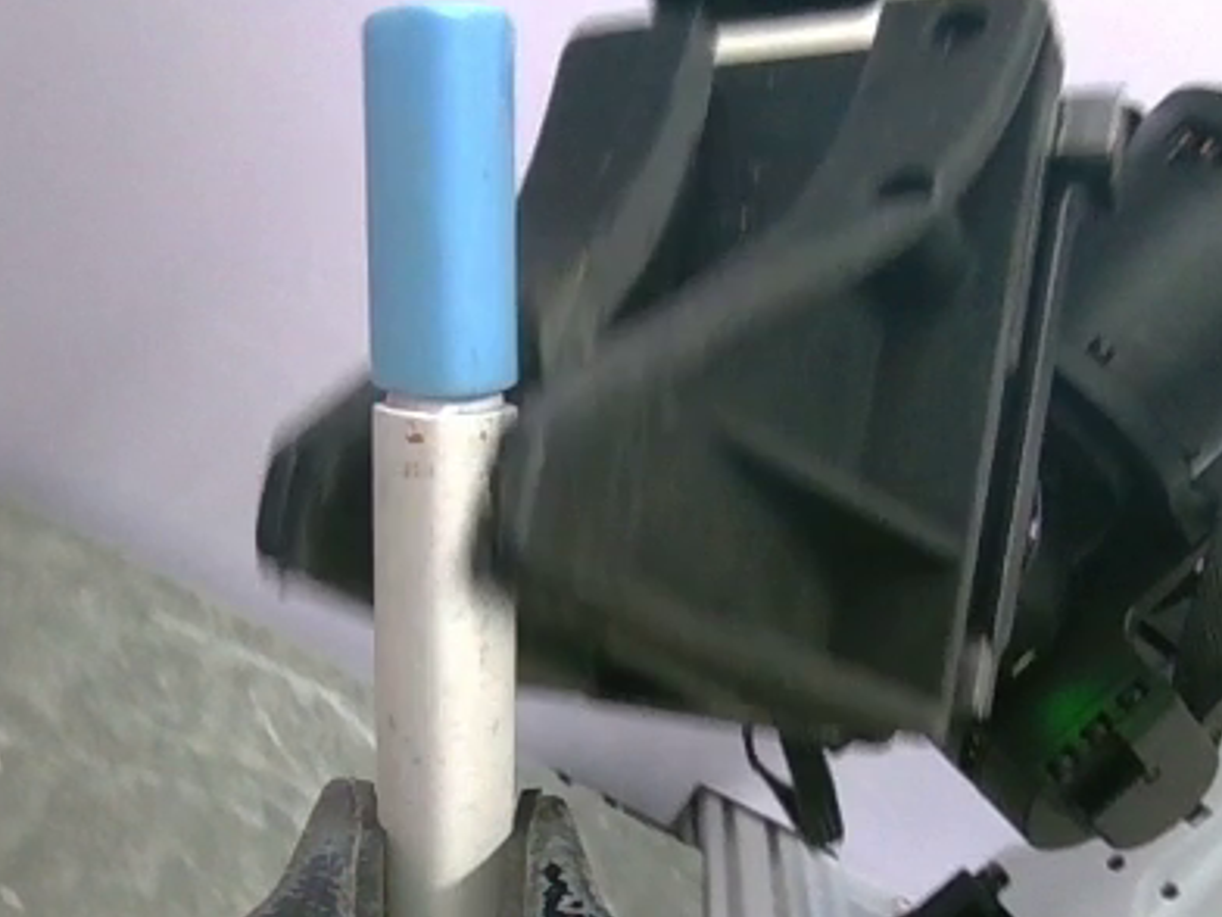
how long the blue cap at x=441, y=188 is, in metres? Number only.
0.029
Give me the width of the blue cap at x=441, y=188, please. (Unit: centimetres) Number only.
1.2
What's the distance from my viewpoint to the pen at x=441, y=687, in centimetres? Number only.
11.7
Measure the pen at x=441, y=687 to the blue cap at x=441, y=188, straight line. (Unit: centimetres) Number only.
4.1
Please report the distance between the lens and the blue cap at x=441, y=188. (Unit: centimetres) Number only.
10.4
